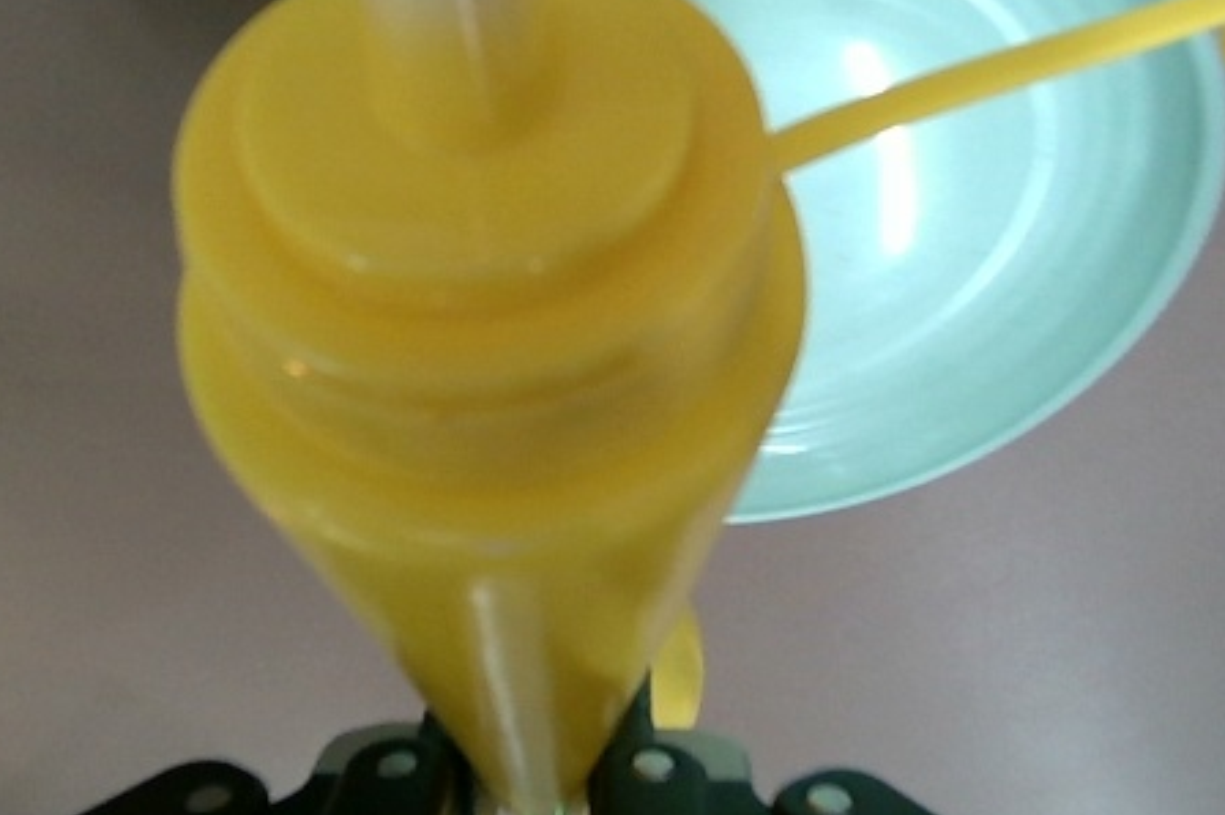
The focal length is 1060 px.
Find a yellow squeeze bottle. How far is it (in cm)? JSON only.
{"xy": [490, 310], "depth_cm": 6.7}
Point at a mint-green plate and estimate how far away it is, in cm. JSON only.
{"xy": [999, 242], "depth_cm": 27.9}
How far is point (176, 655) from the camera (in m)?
0.390
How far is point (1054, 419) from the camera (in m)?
0.349
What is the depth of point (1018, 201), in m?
0.270
